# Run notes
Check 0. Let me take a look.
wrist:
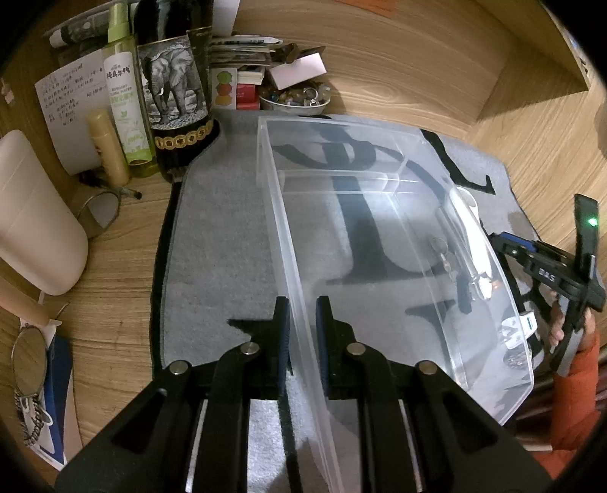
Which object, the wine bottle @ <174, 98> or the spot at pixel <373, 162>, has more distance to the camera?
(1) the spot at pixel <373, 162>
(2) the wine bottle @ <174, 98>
1
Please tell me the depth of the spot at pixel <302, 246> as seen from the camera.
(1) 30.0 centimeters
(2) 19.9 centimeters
2
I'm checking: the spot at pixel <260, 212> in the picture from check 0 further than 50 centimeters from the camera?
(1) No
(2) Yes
1
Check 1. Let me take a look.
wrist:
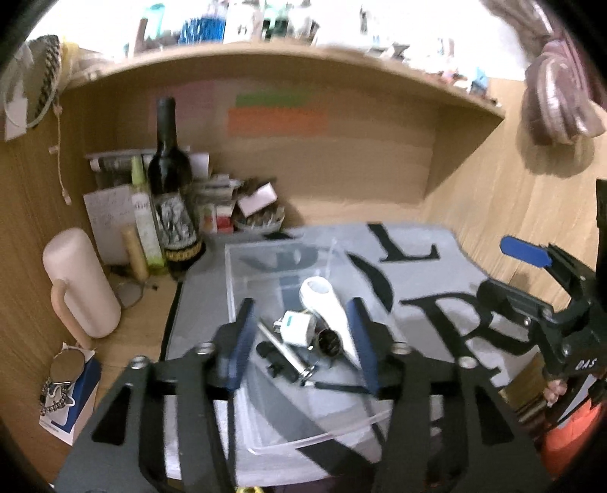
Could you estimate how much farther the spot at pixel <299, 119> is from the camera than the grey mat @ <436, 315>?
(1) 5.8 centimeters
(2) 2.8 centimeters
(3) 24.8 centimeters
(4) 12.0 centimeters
4
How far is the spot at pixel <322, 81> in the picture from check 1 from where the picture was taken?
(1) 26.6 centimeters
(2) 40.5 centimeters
2
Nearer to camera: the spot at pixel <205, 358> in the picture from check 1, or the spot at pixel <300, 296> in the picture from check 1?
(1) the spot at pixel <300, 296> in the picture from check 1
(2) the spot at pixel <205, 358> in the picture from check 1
2
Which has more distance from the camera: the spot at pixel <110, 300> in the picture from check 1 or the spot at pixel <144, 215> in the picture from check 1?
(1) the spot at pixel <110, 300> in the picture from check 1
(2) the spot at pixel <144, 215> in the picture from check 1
2
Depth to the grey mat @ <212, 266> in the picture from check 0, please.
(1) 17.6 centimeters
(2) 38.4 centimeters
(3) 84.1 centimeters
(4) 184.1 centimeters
1
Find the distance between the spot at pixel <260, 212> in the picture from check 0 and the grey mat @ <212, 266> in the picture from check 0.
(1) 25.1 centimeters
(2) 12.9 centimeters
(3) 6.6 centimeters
3
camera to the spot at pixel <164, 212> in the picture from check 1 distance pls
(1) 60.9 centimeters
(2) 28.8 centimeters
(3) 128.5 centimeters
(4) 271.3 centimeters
2
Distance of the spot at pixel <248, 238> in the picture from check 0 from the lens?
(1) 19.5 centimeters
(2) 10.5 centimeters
1
